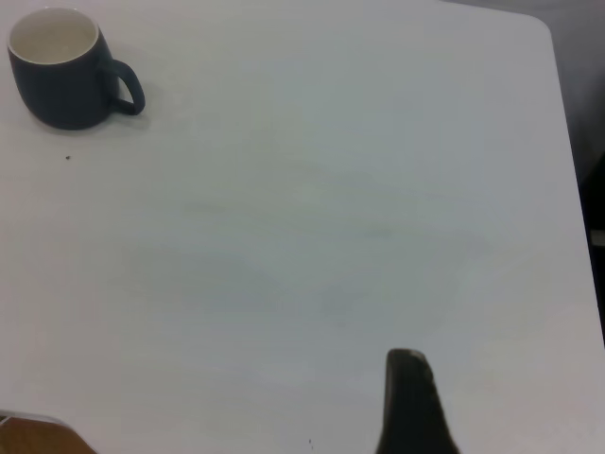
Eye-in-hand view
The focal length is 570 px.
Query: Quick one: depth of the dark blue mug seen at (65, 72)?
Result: 520mm
